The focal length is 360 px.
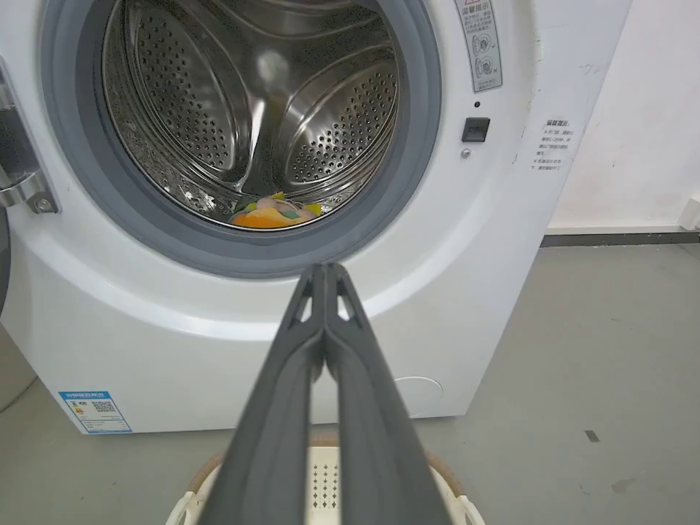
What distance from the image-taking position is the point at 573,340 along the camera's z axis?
78.2cm

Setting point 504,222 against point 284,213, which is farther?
point 284,213

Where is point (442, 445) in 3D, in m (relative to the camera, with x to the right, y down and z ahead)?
(0.147, 0.294, 0.581)

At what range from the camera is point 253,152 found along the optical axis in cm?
70.7

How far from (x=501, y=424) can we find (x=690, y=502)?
11.05 inches

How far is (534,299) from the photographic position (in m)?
0.882

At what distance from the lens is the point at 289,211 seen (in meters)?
0.549

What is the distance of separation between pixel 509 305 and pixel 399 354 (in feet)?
0.495

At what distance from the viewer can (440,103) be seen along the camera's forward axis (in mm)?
318

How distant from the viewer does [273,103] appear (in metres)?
0.660

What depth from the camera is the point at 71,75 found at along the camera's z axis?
0.868 ft

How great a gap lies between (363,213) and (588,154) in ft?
2.693

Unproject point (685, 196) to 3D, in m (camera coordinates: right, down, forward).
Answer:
(0.966, -0.190, 1.029)

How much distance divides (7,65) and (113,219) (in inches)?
5.85

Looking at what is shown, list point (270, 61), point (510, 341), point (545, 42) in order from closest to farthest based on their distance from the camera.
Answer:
point (545, 42) < point (270, 61) < point (510, 341)

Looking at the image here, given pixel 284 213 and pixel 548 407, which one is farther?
pixel 548 407

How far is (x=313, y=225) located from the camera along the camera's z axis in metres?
0.453

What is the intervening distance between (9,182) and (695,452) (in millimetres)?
1005

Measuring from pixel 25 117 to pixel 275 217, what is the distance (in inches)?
11.57

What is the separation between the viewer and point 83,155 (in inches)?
11.89

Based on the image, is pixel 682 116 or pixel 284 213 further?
pixel 682 116

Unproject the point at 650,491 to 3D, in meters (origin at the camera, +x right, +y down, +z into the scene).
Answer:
(0.452, 0.345, 0.538)

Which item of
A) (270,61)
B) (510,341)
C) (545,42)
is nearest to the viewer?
(545,42)
